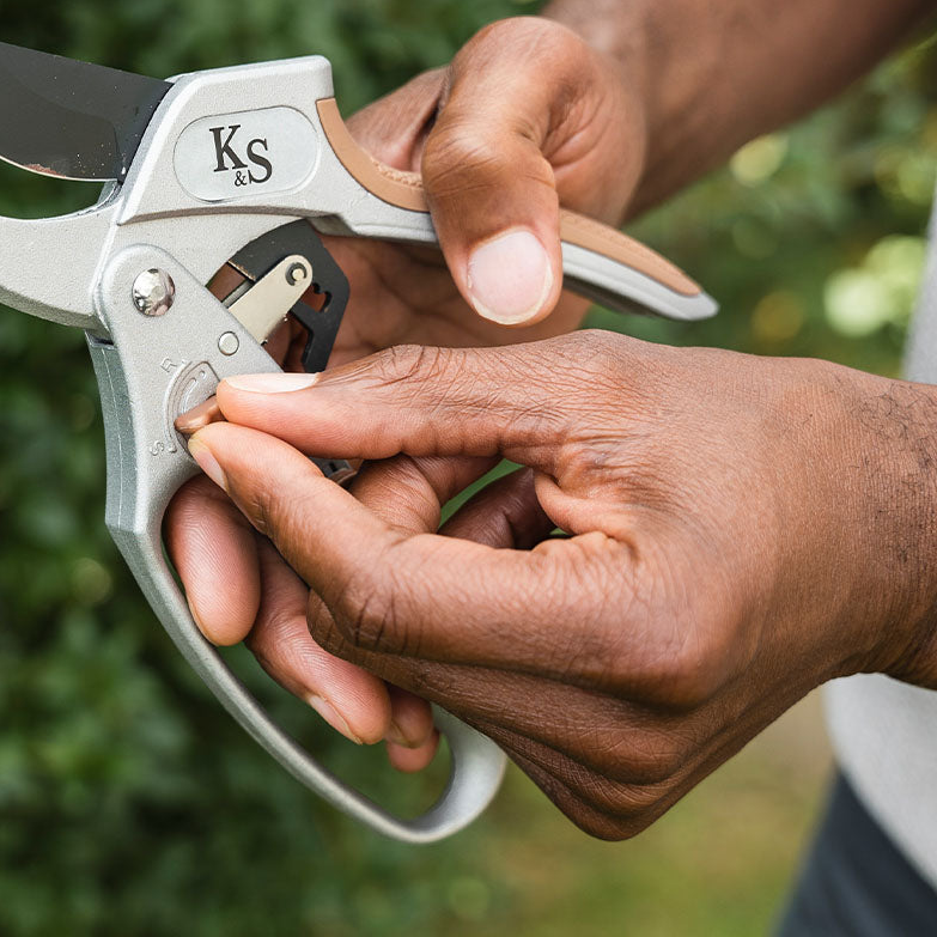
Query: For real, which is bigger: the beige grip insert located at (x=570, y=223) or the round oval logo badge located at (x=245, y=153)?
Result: the beige grip insert
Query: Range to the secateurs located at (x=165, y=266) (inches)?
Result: 14.8 inches
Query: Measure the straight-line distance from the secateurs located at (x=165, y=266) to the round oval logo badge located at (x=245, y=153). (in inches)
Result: 1.1 inches
